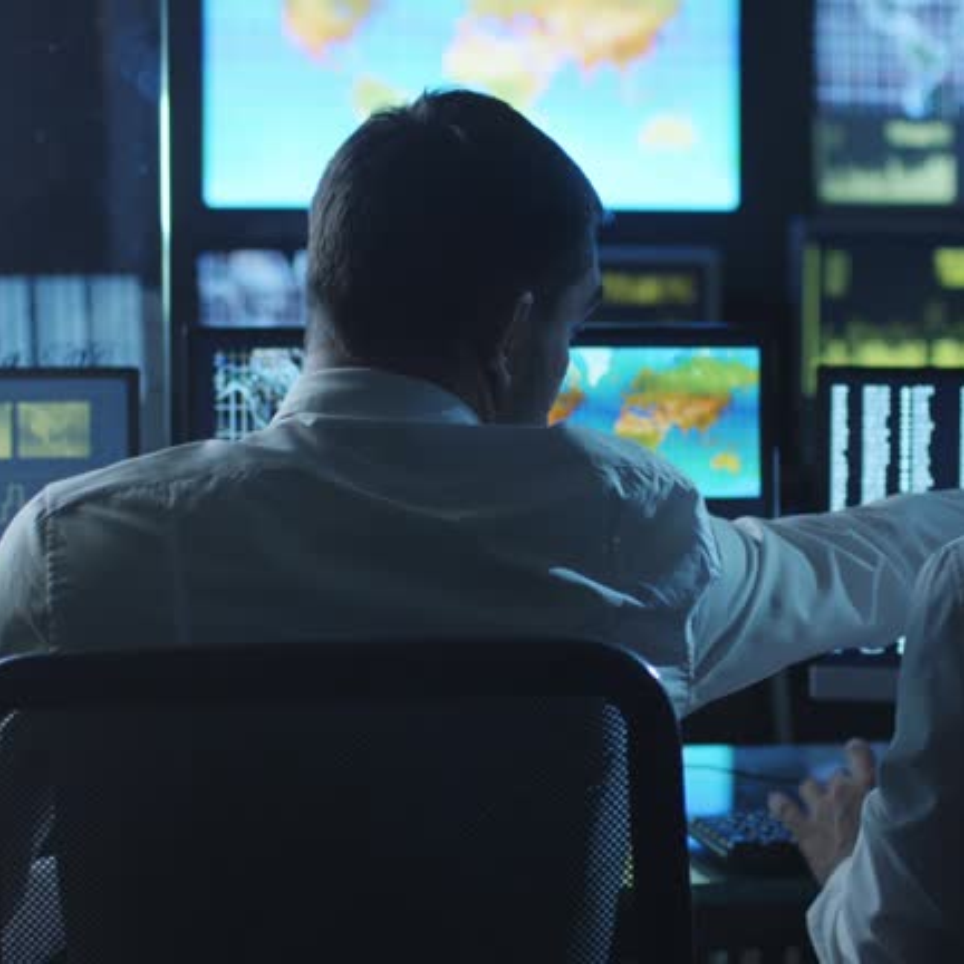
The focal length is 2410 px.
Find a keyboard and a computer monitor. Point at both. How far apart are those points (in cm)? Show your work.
Keyboard: pixel (748, 844), depth ~ 199.8 cm
Computer monitor: pixel (599, 393), depth ~ 238.2 cm
Difference in the image plane ~ 41.2 cm
Depth difference = 238.2 - 199.8 = 38.4 cm
Straight-line distance = sqrt(difference in the image plane**2 + depth difference**2) = sqrt(41.2**2 + 38.4**2) = 56.3 cm
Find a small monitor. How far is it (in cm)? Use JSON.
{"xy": [938, 456], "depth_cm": 236.0}
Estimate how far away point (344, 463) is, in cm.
165.0
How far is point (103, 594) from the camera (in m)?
1.59
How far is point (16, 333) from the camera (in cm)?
249.5
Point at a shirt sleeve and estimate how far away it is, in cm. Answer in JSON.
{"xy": [824, 579], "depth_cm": 196.7}
